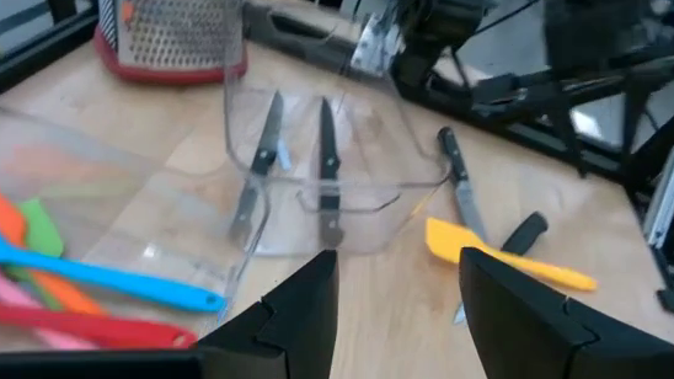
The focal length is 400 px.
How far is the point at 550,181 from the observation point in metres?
0.520

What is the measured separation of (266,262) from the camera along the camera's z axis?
0.332 m

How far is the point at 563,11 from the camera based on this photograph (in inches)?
11.79

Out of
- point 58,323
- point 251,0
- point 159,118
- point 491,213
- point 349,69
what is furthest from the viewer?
point 251,0

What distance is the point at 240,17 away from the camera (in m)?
0.441

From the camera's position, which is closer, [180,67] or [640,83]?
[640,83]

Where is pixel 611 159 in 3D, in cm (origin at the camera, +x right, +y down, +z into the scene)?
(41.3, -4.5, 57.2)

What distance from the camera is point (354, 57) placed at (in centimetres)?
55.3

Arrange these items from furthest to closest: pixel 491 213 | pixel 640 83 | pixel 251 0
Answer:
pixel 251 0 > pixel 491 213 > pixel 640 83

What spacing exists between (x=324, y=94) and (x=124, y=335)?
1.167ft

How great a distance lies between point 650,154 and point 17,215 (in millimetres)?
704

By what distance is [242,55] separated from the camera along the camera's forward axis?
1.548ft

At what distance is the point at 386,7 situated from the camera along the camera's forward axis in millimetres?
670

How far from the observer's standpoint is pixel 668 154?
50.9 centimetres

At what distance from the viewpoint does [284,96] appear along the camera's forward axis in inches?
19.04

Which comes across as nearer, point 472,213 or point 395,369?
point 395,369

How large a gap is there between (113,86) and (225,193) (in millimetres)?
178

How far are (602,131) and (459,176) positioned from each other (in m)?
0.353

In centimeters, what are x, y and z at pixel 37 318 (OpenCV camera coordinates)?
(-17.8, 7.7, 24.4)

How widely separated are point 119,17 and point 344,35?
1.021 feet

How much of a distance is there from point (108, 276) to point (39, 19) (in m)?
2.162

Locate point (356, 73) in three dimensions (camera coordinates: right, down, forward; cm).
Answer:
(2.6, -15.8, 54.3)

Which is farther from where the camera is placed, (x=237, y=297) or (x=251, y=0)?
(x=251, y=0)
